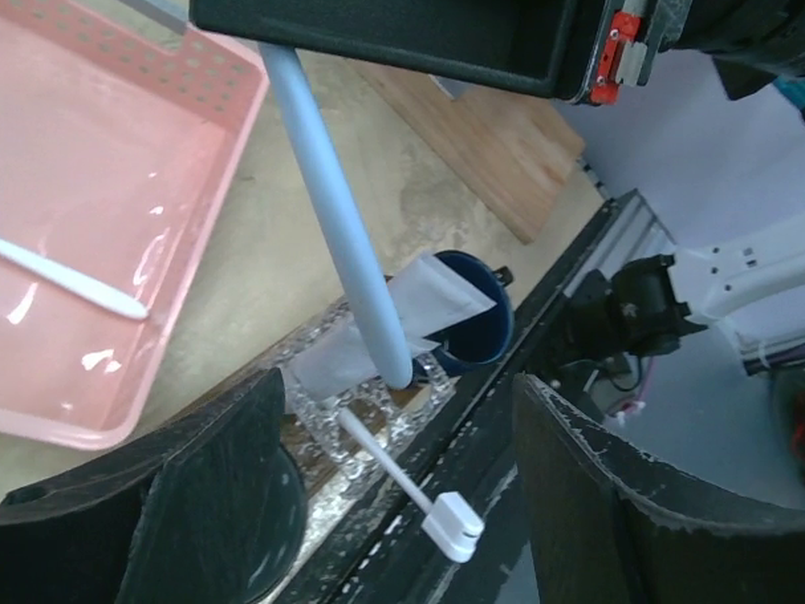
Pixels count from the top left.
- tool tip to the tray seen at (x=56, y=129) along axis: 273 millimeters.
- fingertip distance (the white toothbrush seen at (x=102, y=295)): 306 millimeters.
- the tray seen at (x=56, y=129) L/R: Left.
